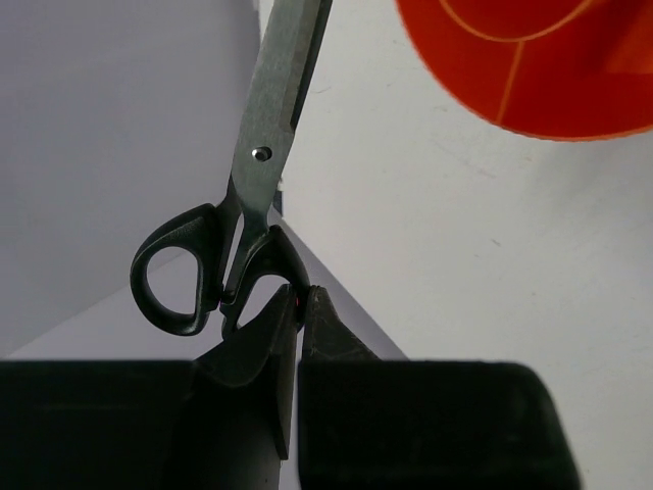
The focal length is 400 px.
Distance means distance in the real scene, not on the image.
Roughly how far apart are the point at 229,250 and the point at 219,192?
55.0cm

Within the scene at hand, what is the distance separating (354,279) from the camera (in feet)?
2.027

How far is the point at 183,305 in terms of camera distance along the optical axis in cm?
67.9

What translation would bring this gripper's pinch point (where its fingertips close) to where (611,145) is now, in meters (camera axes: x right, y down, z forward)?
(0.174, -0.076, 0.079)

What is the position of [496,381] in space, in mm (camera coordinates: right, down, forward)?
(15, 11, 33)

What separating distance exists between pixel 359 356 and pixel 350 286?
1.854ft

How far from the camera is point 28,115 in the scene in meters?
0.390

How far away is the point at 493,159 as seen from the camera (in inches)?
11.76

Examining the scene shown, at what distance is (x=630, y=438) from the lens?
1.099 ft

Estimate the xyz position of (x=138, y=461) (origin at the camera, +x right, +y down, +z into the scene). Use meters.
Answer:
(-0.014, 0.017, 0.031)

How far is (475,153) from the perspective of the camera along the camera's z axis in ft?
1.014

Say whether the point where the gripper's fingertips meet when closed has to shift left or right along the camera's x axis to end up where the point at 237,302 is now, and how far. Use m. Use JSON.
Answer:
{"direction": "left", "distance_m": 0.024}

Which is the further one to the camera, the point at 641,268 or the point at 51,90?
the point at 51,90

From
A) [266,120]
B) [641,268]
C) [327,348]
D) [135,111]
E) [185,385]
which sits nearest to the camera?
[185,385]

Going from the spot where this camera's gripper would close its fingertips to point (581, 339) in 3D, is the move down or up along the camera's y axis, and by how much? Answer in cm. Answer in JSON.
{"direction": "down", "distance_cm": 5.6}

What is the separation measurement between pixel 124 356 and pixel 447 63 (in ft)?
2.064

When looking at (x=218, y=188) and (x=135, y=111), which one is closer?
(x=135, y=111)

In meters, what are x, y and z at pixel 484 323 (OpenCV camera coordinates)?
(0.172, 0.077, 0.414)

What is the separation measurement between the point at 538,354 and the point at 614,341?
84 mm

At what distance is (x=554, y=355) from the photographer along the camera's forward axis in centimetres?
35.5

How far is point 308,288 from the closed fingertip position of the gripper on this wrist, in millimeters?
6

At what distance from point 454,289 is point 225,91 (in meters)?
0.380

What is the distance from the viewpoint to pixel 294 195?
63.4 cm

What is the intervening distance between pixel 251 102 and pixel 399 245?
0.378m

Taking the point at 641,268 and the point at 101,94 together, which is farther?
the point at 101,94

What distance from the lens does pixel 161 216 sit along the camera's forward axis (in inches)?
24.29

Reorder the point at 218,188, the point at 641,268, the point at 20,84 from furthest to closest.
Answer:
the point at 218,188, the point at 20,84, the point at 641,268
